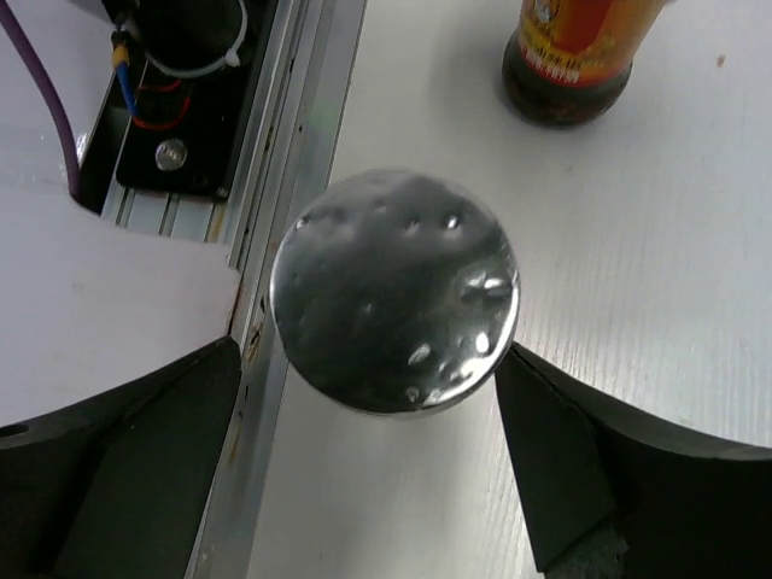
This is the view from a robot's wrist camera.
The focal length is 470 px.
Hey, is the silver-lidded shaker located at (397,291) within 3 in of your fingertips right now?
Yes

